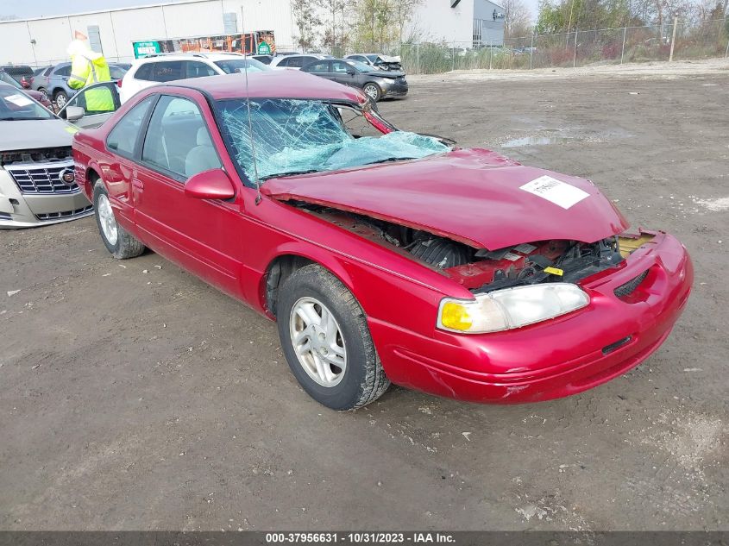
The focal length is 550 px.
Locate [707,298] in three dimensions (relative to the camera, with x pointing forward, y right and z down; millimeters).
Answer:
(3826, 2375, 179)

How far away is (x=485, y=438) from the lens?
8.50ft

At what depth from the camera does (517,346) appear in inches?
83.4

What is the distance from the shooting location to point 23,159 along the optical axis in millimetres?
5703

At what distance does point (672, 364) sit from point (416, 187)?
181 cm

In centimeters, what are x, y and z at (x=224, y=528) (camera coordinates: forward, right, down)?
(213, -54, 98)

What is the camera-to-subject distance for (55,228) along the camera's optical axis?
19.7 ft

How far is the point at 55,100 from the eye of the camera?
1827 centimetres

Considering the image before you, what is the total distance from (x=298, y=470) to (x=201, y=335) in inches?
58.6

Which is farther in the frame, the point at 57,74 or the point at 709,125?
the point at 57,74

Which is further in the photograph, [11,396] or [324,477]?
[11,396]

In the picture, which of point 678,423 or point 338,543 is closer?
point 338,543

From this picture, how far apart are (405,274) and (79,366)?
2193 millimetres

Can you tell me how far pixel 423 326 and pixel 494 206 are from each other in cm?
66

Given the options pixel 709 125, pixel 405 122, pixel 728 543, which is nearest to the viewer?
pixel 728 543

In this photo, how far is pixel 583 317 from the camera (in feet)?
7.41

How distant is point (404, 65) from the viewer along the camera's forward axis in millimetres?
35125

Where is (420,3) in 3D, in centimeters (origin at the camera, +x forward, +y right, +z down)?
(4575, 464, -2226)

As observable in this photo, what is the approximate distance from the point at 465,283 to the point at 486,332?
0.77ft

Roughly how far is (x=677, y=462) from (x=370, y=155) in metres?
2.30

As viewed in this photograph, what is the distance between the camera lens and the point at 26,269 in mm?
4875

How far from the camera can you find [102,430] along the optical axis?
8.89 ft

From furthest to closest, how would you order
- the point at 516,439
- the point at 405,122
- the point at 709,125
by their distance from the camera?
1. the point at 405,122
2. the point at 709,125
3. the point at 516,439
